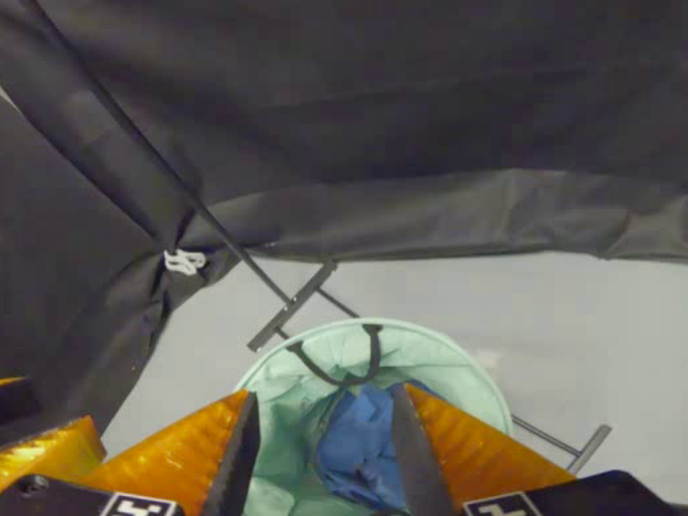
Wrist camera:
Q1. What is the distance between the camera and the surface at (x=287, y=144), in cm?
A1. 78.6

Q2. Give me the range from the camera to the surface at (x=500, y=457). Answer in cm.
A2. 10.3

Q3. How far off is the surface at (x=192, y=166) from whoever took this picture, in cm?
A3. 88.4

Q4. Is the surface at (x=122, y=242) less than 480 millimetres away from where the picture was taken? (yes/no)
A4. No

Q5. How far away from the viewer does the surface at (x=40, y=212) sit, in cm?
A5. 78.7

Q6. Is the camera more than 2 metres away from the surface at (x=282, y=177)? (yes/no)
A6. No

